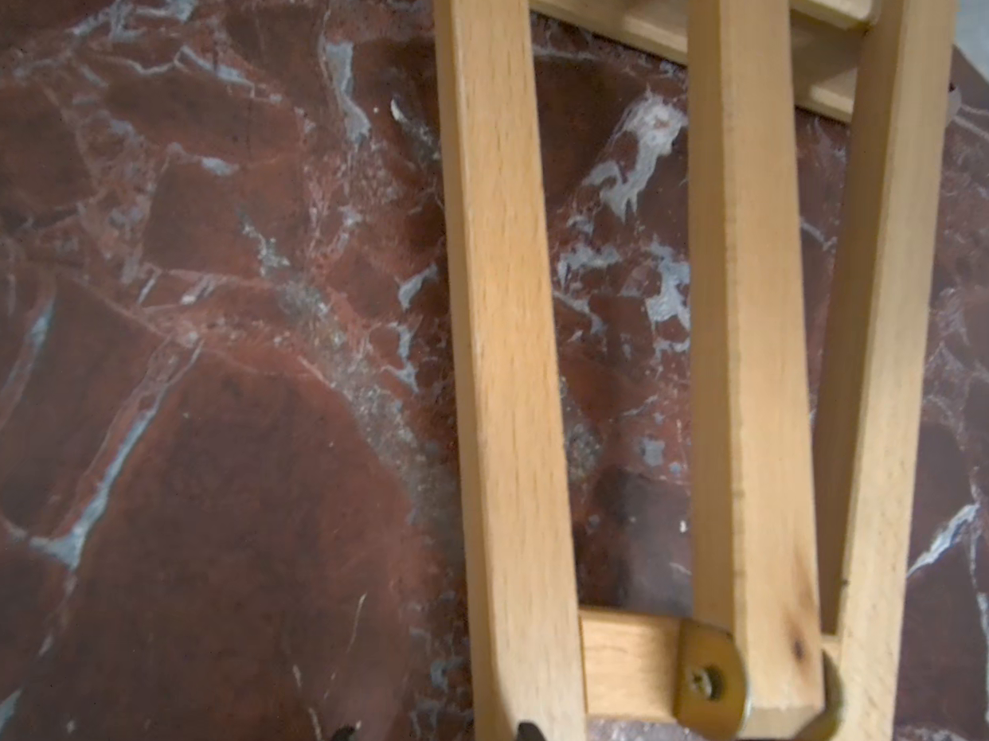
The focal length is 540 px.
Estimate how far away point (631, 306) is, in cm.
15.3
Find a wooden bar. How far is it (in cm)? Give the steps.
Pixel: (525, 632)
Edges: (458, 449), (564, 443)
Apparent span = sqrt((564 - 458)**2 + (449 - 443)**2) = 106 px
Physical span ~ 2.1 cm
Depth = focal length * physical span / apparent span = 540 * 2.1 / 106 = 10.7 cm
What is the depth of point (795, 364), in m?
0.11
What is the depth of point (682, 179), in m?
0.17
